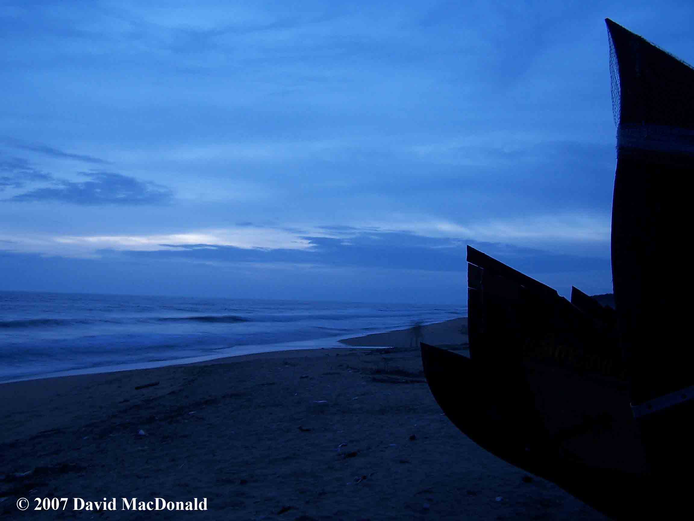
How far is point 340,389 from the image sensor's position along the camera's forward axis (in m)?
7.18

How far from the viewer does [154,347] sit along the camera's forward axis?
1692cm

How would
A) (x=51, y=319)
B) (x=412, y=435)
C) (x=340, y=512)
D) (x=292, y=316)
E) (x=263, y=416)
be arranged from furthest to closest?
1. (x=292, y=316)
2. (x=51, y=319)
3. (x=263, y=416)
4. (x=412, y=435)
5. (x=340, y=512)

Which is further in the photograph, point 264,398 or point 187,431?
point 264,398

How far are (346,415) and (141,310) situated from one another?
43904 mm

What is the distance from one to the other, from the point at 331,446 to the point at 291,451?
1.22 ft

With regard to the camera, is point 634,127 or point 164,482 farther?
point 164,482

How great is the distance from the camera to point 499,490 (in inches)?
132

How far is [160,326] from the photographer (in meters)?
26.4

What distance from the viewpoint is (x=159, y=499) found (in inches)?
135

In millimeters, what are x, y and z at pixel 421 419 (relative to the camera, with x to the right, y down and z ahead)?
(831, 1776, 5348)

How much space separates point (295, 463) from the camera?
4.03m

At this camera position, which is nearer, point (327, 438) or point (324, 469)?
point (324, 469)

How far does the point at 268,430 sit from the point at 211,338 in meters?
16.5

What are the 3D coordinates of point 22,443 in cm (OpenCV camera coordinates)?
(-352, 199, 518)

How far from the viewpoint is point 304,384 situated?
7.65 meters

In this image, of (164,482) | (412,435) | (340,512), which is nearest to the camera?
(340,512)

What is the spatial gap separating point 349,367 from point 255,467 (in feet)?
18.5

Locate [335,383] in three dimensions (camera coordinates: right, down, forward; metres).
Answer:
(-0.19, 1.97, 7.68)

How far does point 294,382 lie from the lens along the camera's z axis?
7.88 metres

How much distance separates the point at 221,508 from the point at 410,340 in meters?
16.3

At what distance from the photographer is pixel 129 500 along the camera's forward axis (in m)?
3.47

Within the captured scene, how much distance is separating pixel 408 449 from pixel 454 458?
17.2 inches
